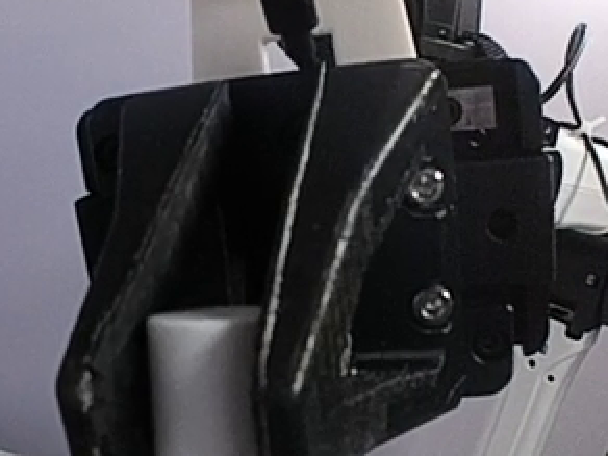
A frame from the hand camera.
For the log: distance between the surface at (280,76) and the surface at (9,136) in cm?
About 66.9 centimetres, straight-line.
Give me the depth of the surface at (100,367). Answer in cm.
Approximately 7.0 centimetres.
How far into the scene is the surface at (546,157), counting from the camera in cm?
Roughly 14.1 centimetres.
